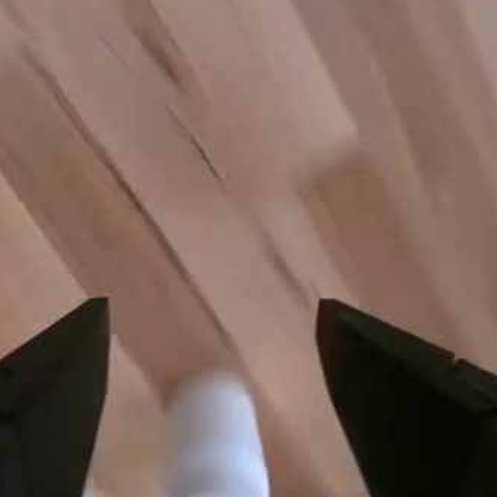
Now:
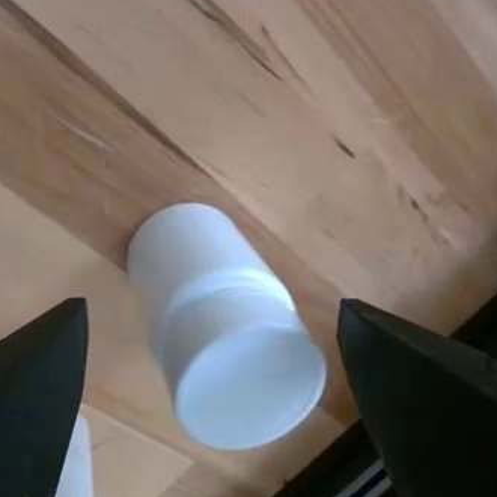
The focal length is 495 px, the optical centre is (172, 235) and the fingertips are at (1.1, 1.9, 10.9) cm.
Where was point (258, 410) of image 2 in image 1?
out of view
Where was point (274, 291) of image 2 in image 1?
[259, 479]
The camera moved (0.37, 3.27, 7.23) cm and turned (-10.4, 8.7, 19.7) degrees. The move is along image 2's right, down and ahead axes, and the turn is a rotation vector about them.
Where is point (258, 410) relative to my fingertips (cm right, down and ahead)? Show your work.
Same point in image 1: out of view, so can't triangulate
Estimated depth ≈ 11.1 cm
Right of the camera = (x − centre x) × depth ÷ focal length = (258 − 172) × 11.1 ÷ 495 = 1.9 cm
Down from the camera = (y − centre y) × depth ÷ focal length = (410 − 235) × 11.1 ÷ 495 = 3.9 cm
From the fingertips = (right, down, depth) − fingertips = (1.9, 3.9, 11.1) − (1.1, 1.9, 10.9) = (0.8, 2.0, 0.2) cm
Between the fingers? no
